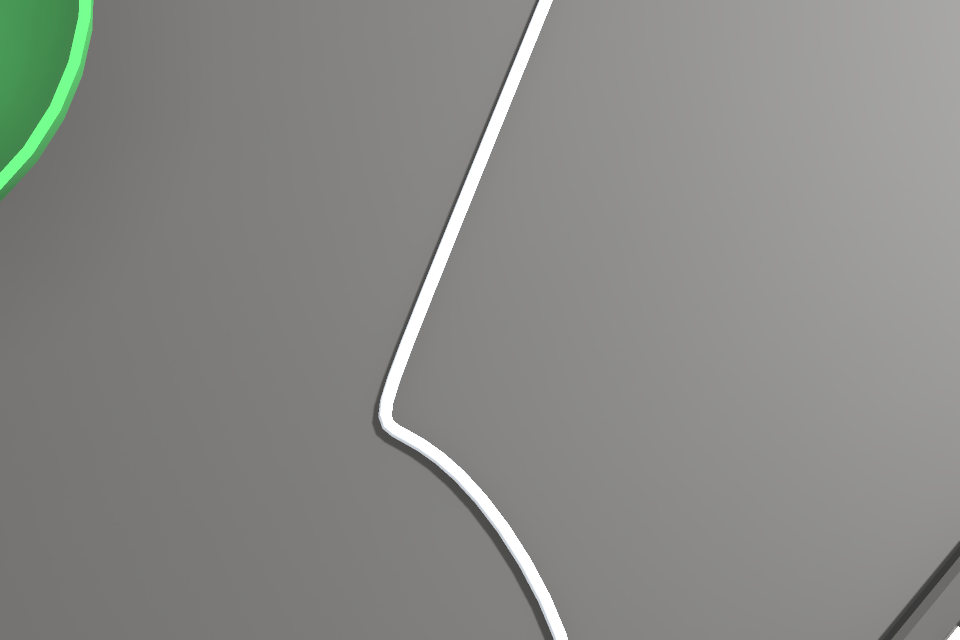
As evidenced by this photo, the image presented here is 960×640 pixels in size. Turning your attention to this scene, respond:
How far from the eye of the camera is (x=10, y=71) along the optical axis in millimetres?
455

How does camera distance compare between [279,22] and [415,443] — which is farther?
[279,22]

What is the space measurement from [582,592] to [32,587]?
14.2 cm

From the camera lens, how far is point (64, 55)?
43.9 centimetres

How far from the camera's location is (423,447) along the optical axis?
1.430ft

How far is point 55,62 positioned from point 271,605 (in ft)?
0.503

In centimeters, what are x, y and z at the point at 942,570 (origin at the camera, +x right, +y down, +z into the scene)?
(11.8, 6.4, 42.7)

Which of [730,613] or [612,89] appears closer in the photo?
[730,613]

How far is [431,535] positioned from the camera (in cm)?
43.5

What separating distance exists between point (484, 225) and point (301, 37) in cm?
7.4

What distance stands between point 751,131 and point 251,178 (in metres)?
0.137

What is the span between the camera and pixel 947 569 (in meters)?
0.422

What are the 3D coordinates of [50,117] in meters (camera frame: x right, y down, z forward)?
(-0.106, -0.050, 0.413)

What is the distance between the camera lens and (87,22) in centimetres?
41.8

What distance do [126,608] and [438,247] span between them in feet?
0.407

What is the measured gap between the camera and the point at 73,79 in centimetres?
41.5

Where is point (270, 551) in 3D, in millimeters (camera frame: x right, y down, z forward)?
(-54, 60, 434)

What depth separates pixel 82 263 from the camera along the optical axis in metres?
0.450

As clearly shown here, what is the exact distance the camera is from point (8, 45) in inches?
18.02

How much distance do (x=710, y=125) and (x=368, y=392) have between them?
118mm
